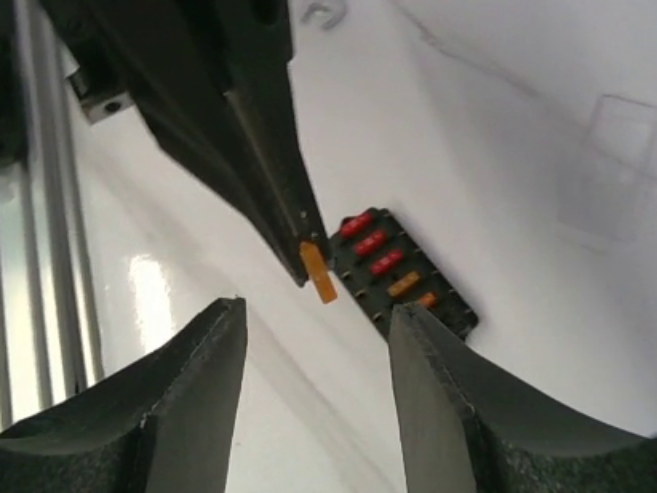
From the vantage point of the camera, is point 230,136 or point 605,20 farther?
point 605,20

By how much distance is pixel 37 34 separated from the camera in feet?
1.730

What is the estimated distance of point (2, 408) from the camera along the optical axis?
1.363 feet

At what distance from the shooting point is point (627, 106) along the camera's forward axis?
40.6cm

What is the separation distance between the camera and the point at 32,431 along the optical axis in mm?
72

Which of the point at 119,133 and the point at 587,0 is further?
the point at 119,133

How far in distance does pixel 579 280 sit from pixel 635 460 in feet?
1.177

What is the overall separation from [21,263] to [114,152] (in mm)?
105

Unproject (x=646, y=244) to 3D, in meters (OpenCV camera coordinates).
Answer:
(0.191, -0.001, 0.374)

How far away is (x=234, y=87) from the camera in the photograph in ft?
0.573

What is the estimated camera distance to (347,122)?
1.453 ft

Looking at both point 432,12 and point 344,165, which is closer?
point 344,165

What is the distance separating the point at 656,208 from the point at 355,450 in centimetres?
23.2

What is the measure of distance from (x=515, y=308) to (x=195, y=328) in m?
0.291

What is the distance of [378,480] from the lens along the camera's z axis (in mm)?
359

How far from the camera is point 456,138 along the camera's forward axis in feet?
1.384

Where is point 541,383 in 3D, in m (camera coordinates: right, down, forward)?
(0.122, 0.078, 0.360)

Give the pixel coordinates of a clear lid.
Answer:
[621,162]
